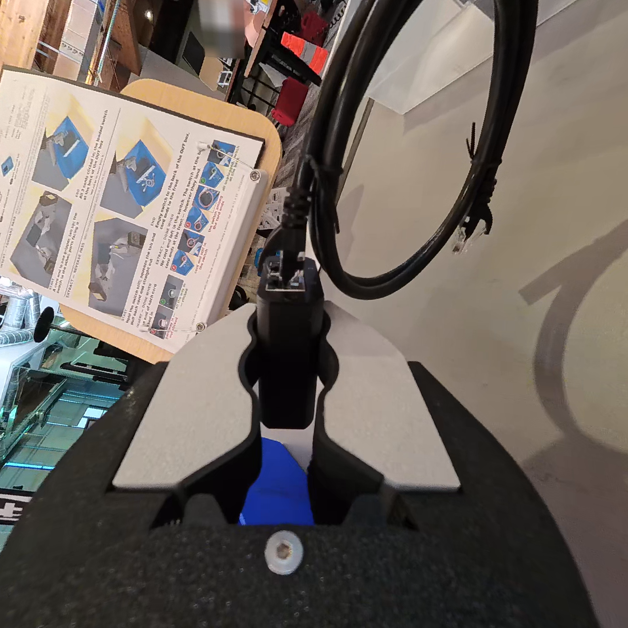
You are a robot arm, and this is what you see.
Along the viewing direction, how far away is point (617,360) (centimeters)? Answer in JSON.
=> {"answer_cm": 15.3}
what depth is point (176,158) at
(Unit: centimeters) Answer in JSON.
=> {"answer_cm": 40.2}
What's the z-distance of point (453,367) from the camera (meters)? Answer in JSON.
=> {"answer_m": 0.223}
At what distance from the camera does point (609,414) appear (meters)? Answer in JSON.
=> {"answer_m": 0.148}
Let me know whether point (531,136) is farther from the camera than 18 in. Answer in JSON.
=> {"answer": false}
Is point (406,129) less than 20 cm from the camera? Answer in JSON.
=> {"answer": false}
